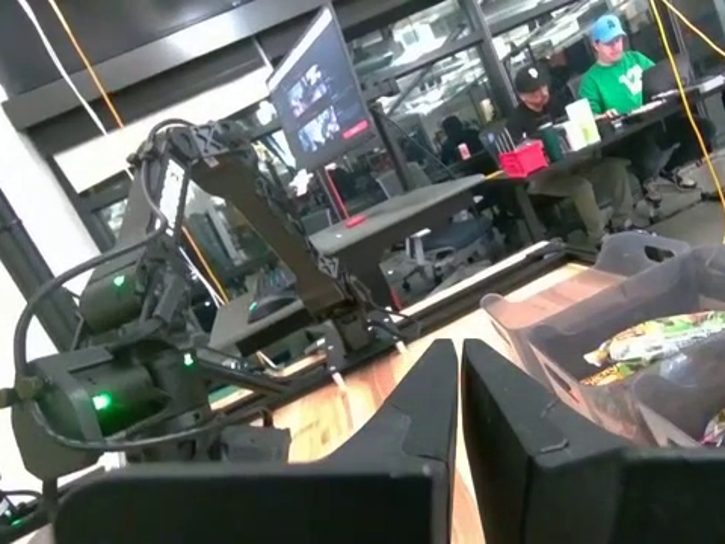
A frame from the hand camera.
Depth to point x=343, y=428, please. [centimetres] Its depth is about 61.2 cm.
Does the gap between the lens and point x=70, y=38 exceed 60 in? Yep.
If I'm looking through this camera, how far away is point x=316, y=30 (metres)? About 1.271 m.
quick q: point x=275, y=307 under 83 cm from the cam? Nope.
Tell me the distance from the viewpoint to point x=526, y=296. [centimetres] I'd say 75.2 cm.
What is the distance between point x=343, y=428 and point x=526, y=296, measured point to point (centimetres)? Roughly 35.0 cm.
